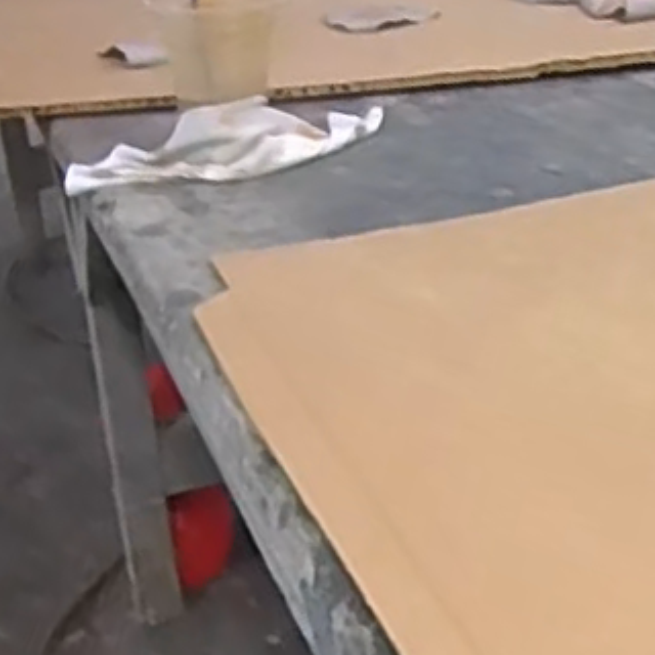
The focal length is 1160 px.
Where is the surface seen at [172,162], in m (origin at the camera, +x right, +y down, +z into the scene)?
(-0.124, -0.132, 0.925)

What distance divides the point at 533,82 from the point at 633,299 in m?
0.480

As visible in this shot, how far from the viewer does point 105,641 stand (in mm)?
1382

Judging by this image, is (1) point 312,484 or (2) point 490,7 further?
(2) point 490,7

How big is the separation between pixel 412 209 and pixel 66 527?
92.5 centimetres

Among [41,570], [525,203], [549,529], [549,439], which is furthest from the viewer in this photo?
[41,570]

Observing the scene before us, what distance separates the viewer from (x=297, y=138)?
3.110 ft

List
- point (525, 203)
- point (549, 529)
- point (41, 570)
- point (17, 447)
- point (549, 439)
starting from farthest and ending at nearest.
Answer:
point (17, 447) > point (41, 570) > point (525, 203) > point (549, 439) > point (549, 529)

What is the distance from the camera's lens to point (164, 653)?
4.437 ft

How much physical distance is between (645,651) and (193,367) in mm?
307

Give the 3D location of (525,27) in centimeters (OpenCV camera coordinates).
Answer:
(22.3, -33.9, 129.8)

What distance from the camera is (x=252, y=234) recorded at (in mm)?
807

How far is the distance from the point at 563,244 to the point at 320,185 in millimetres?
217

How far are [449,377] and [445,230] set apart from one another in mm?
216

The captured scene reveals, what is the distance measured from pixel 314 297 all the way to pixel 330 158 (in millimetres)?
272

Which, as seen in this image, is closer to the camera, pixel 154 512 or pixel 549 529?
pixel 549 529

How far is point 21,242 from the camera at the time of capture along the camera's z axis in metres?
2.192

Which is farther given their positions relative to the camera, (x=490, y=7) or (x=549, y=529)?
(x=490, y=7)

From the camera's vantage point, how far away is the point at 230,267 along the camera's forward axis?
0.756 meters

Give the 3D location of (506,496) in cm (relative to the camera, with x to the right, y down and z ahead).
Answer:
(7.8, 7.3, 51.3)

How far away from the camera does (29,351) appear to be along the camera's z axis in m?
2.001

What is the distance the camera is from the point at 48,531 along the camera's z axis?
1.590 m

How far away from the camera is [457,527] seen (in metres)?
0.490
